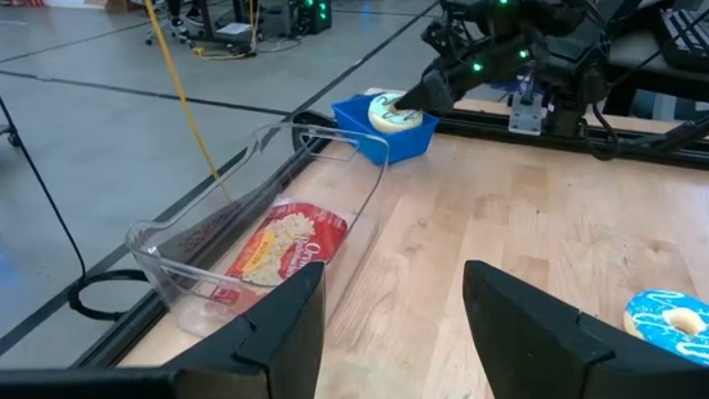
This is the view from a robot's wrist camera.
[request] Answer this for the image: pixel (x=432, y=169) closer to the camera than pixel (x=358, y=352)?
[reply] No
[request] Tell me whether pixel (x=19, y=201) is closer to the camera than pixel (x=317, y=5).
[reply] Yes
[request] Pixel (x=150, y=330) — depth? Use m.
[reply] 0.379 metres
[request] does the camera sit more than 2 metres from pixel (x=144, y=95)
[reply] Yes
[request] What's the distance from my viewpoint to pixel (x=684, y=114)? Use m.
[reply] 0.784 metres
